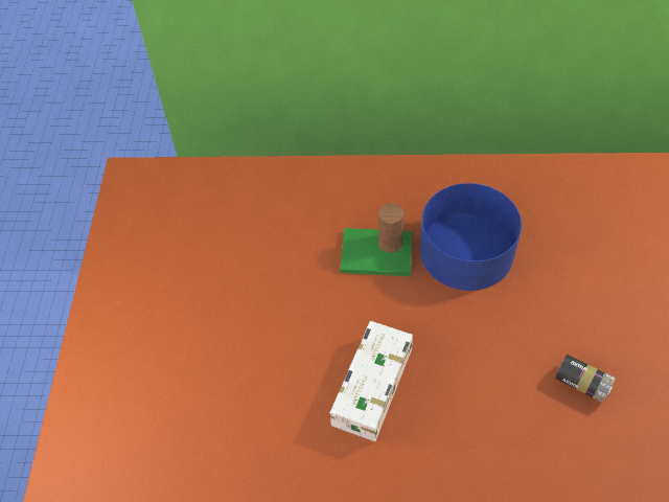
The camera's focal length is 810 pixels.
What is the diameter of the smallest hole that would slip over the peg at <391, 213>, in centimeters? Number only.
3.3
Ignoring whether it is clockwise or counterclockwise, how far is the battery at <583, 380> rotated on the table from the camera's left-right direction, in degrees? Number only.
33
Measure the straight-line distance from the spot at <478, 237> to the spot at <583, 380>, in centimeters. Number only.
24.9
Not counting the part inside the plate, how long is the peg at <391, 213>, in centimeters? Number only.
6.5
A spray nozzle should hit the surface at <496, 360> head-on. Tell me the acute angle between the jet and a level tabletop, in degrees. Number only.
90
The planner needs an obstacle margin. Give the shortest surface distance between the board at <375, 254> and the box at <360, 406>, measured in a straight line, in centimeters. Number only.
9.3
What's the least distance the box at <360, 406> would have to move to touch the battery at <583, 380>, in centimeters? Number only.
17.5
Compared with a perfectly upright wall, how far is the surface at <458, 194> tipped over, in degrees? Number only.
0
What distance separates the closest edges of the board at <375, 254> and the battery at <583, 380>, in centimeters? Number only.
22.3
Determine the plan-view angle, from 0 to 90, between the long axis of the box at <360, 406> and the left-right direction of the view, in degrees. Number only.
68
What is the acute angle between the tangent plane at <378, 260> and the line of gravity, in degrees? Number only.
90
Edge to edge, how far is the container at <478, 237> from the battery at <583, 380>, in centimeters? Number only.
13.6
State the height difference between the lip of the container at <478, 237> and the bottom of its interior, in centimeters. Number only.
6.4
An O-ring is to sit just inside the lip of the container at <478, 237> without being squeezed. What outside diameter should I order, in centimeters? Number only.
12.5
